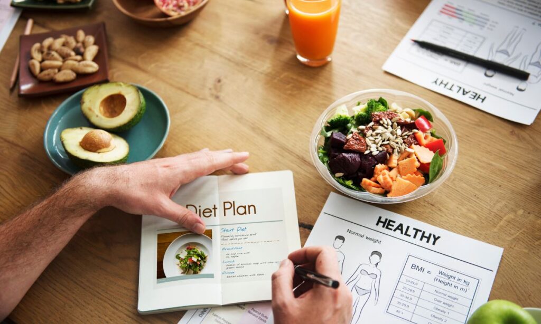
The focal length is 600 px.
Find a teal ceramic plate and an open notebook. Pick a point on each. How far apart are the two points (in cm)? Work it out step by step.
Teal ceramic plate: pixel (135, 136), depth ≈ 76.1 cm
Open notebook: pixel (223, 244), depth ≈ 67.6 cm
Offset in the image plane ≈ 17.2 cm
Depth offset = 76.1 - 67.6 = 8.5 cm
Total distance = √(offset in the image plane² + depth offset²) = √(17.2² + 8.5²) = 19.2 cm
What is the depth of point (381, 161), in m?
0.662
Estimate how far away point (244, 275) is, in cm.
65.5
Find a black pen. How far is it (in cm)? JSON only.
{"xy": [474, 60], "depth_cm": 76.7}
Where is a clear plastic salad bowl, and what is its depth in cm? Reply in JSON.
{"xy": [403, 103], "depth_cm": 72.7}
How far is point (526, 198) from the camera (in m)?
0.671
